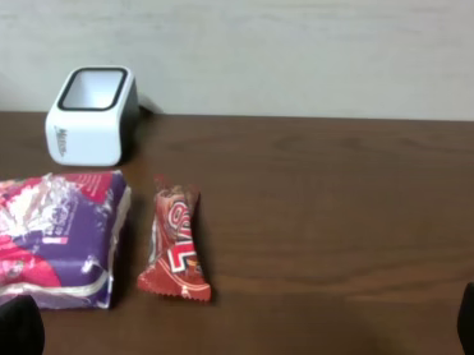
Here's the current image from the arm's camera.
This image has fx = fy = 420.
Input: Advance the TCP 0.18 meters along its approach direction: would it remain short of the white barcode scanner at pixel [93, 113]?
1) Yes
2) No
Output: 1) Yes
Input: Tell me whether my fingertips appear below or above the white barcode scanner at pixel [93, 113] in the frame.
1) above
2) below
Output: 2) below
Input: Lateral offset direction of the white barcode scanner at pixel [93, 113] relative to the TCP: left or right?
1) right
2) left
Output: 2) left
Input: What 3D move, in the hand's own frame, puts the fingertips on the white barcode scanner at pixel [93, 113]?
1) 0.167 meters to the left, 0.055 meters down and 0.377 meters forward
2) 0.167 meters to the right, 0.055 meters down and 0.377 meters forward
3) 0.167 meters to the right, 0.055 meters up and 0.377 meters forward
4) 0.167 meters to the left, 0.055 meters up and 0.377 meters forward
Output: 1) 0.167 meters to the left, 0.055 meters down and 0.377 meters forward
